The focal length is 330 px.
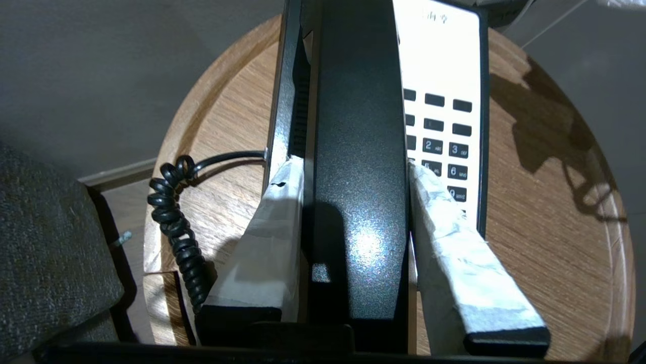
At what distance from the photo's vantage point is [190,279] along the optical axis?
201mm

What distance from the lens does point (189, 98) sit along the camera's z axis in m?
0.23

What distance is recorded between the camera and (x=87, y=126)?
0.50 m

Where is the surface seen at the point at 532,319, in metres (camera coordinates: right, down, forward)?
(0.046, 0.030, 0.072)

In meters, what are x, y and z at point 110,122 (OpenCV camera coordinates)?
(-0.338, -0.098, 0.510)

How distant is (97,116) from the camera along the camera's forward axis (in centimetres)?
48.4

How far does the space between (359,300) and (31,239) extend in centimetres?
43.9

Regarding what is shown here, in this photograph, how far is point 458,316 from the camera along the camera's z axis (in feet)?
0.24

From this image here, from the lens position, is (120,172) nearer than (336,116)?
No

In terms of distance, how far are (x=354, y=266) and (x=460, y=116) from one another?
173mm

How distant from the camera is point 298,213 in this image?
0.11 meters

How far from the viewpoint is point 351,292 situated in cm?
10.3

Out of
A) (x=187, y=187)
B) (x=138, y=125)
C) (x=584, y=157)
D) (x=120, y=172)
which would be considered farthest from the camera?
(x=120, y=172)

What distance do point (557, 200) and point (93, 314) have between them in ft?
1.99

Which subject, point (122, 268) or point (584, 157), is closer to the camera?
point (584, 157)

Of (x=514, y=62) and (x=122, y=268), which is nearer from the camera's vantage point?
(x=514, y=62)

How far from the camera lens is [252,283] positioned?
0.263ft

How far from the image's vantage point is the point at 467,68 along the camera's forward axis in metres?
0.24

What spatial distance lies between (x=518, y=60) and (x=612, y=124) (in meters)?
0.70

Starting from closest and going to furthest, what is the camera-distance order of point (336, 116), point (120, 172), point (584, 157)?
point (336, 116)
point (584, 157)
point (120, 172)

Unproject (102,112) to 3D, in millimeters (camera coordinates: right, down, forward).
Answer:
(-330, -107, 480)

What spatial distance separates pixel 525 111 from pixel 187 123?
0.30 metres

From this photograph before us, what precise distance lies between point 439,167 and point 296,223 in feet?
0.50
